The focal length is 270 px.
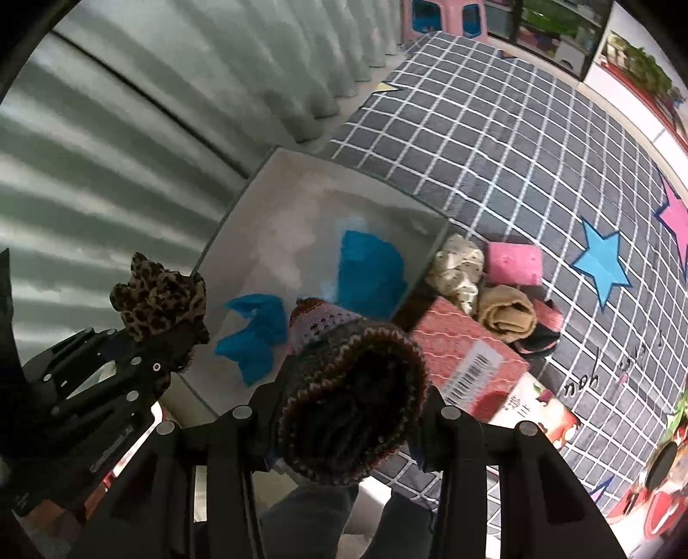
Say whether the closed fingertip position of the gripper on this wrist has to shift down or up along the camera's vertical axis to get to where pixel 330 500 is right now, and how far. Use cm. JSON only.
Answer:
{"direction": "down", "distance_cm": 32.7}

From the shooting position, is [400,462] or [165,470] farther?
[400,462]

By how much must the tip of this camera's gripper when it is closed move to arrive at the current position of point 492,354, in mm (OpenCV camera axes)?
(86, 0, 9)

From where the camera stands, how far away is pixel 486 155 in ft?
0.95

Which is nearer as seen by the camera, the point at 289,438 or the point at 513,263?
the point at 289,438

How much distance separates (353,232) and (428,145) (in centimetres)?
19.6

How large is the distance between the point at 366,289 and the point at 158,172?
2.217 feet

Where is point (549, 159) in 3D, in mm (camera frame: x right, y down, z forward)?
(295, -195, 266)

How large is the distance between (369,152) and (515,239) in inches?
8.84

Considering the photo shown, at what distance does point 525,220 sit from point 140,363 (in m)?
0.40

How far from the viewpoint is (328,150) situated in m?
0.34

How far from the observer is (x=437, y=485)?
9.82 inches

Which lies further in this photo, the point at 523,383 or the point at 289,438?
the point at 523,383

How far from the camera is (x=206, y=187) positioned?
0.73 metres

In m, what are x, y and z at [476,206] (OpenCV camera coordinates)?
(0.161, -0.108, 0.289)

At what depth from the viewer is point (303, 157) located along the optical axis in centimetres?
25.3

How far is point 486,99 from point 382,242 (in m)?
0.33

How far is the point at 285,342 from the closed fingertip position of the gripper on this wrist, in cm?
19.8

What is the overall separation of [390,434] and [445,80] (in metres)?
0.49

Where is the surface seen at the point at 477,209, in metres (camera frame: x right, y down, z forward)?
(0.161, -0.103, 0.288)

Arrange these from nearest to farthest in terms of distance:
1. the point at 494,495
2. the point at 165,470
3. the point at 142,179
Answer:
the point at 165,470, the point at 494,495, the point at 142,179

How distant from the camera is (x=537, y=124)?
27.2cm

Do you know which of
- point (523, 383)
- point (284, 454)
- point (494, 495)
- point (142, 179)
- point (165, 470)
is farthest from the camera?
point (142, 179)

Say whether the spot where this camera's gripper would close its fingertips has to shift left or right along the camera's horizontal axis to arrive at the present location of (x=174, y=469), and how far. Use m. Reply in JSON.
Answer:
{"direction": "left", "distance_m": 0.049}

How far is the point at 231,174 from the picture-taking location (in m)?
0.74

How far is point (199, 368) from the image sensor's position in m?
0.28

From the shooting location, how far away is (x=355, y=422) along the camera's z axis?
7.1 centimetres
